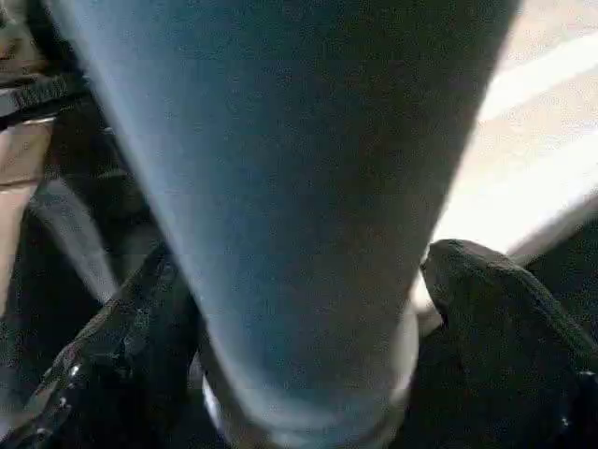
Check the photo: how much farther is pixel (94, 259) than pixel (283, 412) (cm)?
7.9
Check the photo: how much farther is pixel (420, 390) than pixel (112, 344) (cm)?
7.6
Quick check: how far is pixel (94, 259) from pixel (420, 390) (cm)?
15.2
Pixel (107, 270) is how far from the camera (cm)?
16.8
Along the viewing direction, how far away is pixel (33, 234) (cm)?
18.2
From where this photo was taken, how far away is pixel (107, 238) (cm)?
17.9
